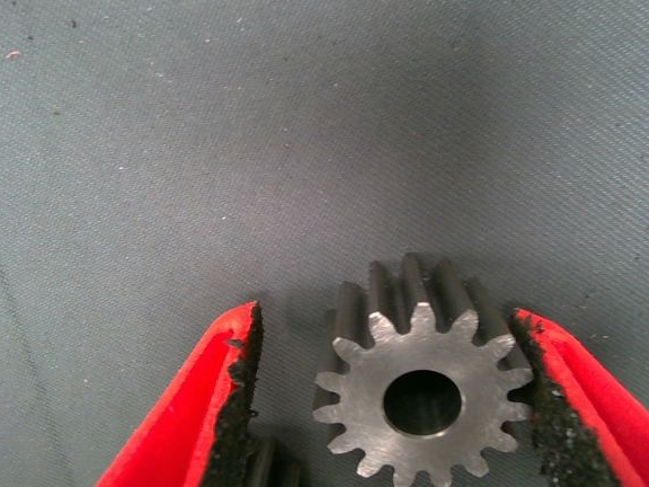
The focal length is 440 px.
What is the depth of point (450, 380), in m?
0.084
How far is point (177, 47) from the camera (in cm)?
9.1
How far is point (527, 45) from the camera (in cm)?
8.7
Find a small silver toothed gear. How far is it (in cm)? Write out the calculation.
Position in the image: (421, 365)
Edge pixels: (323, 357), (513, 388)
Apparent span = sqrt((513 - 323)^2 + (388 - 357)^2) = 193 px
Real span ≈ 3.4 cm
Depth = focal length * real span / apparent span = 440 * 3.4 / 193 = 7.8 cm
